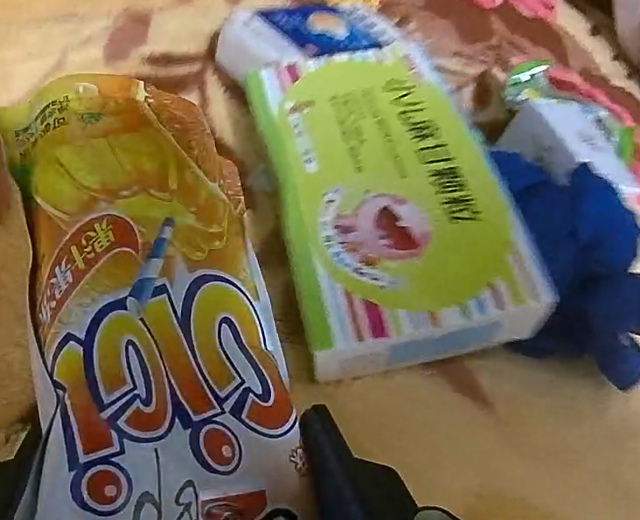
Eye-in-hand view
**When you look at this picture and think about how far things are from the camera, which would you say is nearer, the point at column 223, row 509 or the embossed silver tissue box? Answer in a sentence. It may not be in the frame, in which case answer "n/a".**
n/a

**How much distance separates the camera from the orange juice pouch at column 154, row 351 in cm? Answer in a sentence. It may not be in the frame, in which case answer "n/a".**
Looking through the camera, the orange juice pouch at column 154, row 351 is about 8.7 centimeters away.

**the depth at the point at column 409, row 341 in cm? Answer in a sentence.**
From the lens, the point at column 409, row 341 is about 16.7 centimeters away.

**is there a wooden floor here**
no

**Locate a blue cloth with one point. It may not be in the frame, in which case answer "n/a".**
column 594, row 255

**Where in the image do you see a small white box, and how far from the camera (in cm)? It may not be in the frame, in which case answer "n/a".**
column 312, row 36, 26.6 centimeters

